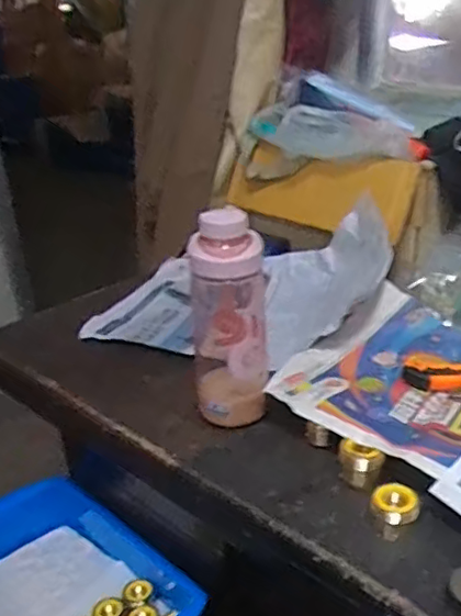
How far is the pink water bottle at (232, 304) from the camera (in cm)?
63.7
